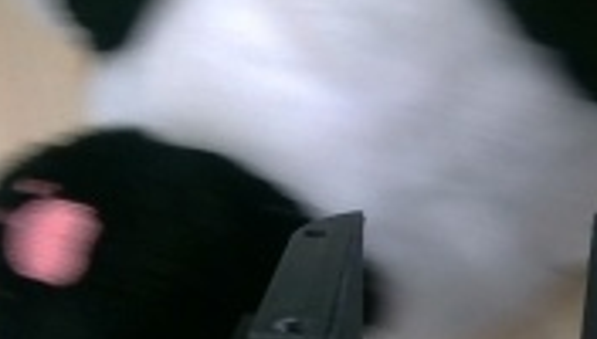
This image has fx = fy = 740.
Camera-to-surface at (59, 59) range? 27.9 centimeters
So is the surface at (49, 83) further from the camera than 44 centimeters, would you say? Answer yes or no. no
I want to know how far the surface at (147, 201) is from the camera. 13.6 centimeters
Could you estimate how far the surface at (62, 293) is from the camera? 13.4 centimeters
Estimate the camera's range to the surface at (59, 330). 13.4 centimeters
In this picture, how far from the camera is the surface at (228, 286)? 12.3 centimeters
